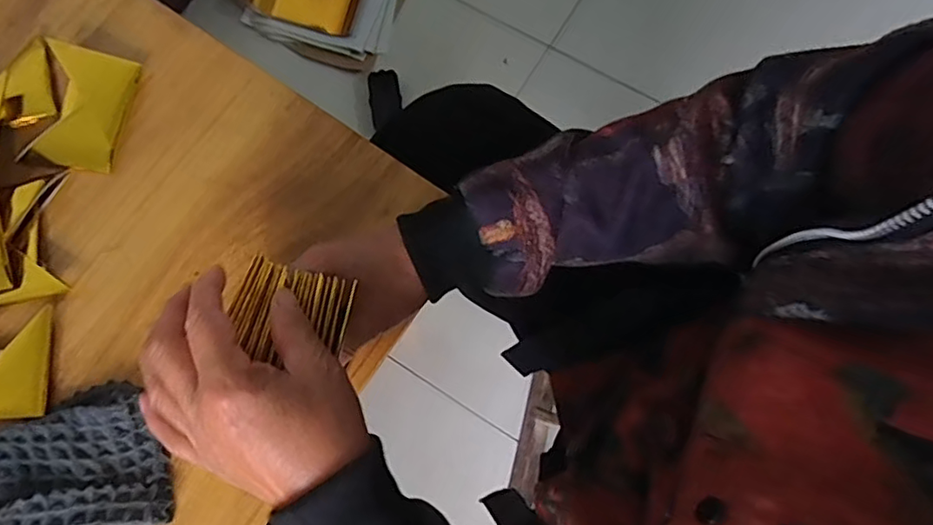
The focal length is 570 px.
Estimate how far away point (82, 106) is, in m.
0.442
